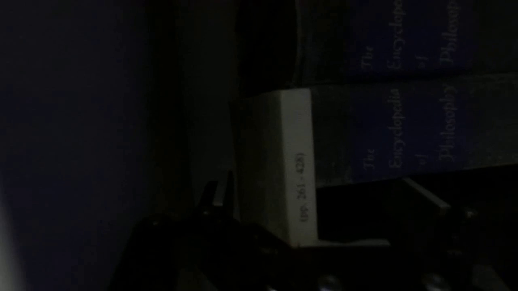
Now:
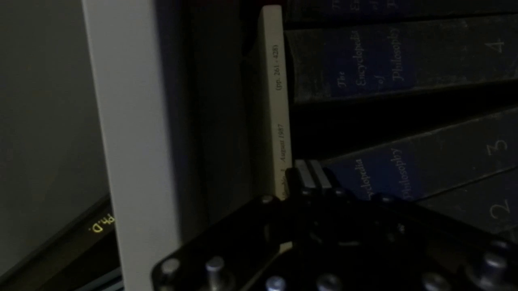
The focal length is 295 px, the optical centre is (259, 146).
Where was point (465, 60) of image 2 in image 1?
out of view
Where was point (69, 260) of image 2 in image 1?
out of view
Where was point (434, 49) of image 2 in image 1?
[498, 116]
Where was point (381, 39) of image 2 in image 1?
[429, 103]
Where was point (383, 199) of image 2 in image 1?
on the gripper
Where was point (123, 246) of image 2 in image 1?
out of view
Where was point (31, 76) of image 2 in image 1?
out of view
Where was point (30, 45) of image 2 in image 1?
out of view
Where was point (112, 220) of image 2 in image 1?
out of view
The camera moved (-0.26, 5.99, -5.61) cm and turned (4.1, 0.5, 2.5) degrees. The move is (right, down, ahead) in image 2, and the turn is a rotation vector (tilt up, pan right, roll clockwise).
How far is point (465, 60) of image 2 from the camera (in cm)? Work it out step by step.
Match in image 1: out of view, so can't triangulate
Estimated depth ≈ 21.8 cm
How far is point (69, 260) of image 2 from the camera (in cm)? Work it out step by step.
Match in image 1: out of view, so can't triangulate
Estimated depth ≈ 18.6 cm
